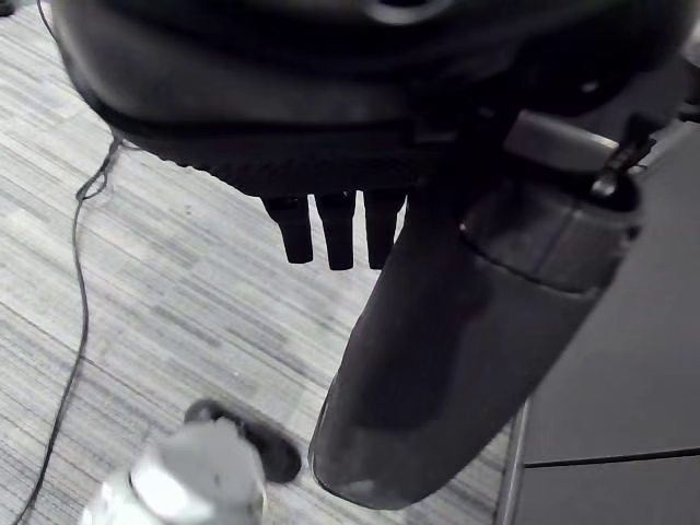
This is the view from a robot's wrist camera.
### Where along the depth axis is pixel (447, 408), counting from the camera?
0.068 m

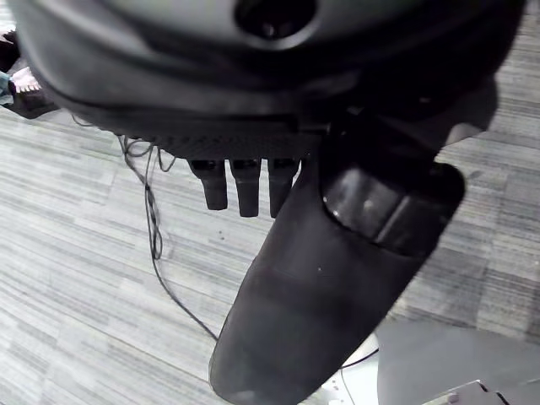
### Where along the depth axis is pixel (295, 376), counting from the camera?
0.081 m

